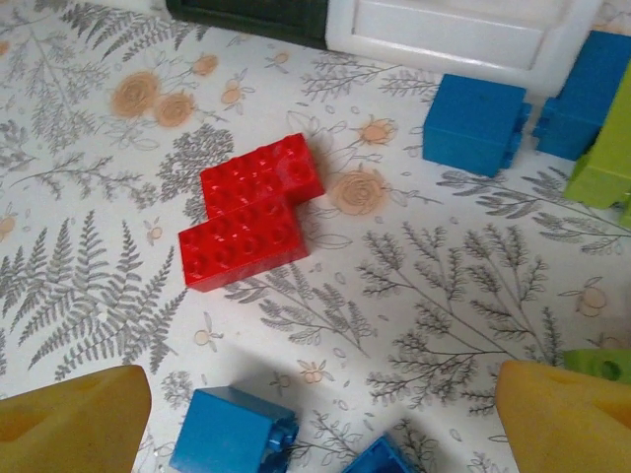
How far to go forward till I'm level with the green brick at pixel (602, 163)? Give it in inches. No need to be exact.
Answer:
3 inches.
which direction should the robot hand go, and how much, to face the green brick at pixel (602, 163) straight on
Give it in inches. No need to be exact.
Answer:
5 inches to the right and 1 inch up.
